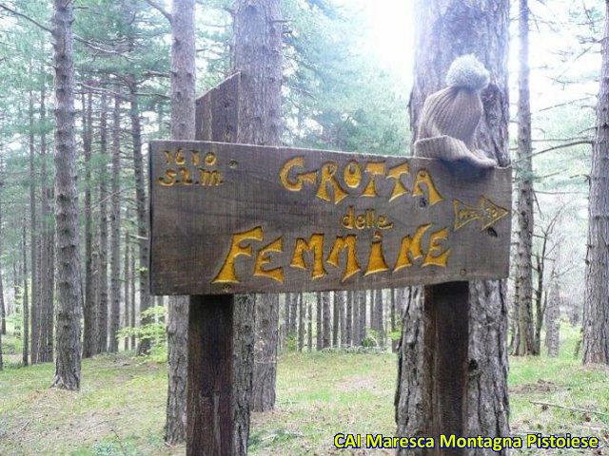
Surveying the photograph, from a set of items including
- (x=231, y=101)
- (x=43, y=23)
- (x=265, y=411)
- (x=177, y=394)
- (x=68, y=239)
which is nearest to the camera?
(x=231, y=101)

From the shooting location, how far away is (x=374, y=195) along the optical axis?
68.5 inches

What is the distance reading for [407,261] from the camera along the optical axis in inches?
71.6

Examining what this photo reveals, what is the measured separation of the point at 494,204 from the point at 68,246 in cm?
728

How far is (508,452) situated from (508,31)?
93.0 inches

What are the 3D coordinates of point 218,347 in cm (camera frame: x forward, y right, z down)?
(162, -29, 40)

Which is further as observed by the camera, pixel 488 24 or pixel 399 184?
pixel 488 24

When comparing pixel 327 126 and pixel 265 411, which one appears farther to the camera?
pixel 327 126

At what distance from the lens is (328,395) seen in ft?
22.6

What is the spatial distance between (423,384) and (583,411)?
116 inches

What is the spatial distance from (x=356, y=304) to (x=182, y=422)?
14.4 metres

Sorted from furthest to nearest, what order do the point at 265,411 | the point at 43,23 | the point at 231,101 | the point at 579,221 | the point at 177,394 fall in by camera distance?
the point at 579,221, the point at 43,23, the point at 265,411, the point at 177,394, the point at 231,101

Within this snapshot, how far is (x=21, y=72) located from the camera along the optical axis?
10.5m

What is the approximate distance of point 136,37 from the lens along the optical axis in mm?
11117

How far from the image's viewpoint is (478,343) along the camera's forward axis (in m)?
2.51

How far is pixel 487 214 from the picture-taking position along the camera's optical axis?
6.53ft

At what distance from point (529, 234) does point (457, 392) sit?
829 centimetres

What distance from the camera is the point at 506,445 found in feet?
8.49

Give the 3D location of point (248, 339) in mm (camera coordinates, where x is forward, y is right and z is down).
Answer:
(4168, -478, 959)

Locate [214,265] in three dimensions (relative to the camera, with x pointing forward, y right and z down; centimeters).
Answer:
(146, -27, 11)

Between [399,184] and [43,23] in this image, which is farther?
[43,23]

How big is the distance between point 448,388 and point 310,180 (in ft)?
3.46

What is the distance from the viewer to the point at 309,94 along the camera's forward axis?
10.6 metres
